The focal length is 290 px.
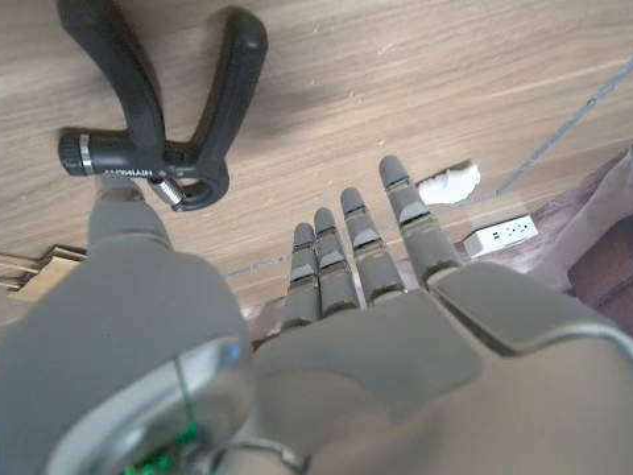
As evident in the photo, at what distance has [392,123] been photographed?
0.256 metres

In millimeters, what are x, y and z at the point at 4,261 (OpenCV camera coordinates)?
(-281, 21, 264)

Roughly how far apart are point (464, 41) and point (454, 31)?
0.050ft

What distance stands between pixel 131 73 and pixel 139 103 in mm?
16

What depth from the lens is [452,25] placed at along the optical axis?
0.620 feet

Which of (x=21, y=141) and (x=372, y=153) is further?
(x=372, y=153)

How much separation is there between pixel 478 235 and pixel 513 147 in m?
0.358

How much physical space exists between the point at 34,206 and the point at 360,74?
0.256 meters

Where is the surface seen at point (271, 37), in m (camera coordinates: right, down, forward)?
(-0.025, -0.100, 0.163)

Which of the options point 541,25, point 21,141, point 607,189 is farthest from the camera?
point 607,189

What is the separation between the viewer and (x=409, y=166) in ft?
1.091

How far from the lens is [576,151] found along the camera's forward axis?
0.432 metres

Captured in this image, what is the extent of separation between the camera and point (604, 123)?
14.86 inches

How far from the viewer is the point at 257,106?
0.200m

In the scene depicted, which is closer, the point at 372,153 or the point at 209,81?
the point at 209,81

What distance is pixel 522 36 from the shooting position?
0.699 feet

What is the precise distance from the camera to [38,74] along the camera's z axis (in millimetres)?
146

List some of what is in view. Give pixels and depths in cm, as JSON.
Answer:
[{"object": "black V-shaped grip strengthener", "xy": [158, 111], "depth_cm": 16.0}]
